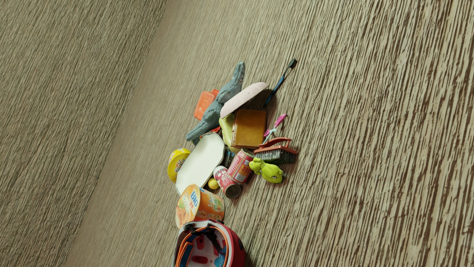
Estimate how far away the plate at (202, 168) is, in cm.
123.7
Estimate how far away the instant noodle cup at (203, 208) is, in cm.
112.0
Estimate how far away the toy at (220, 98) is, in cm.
125.2
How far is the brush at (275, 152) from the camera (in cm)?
96.2
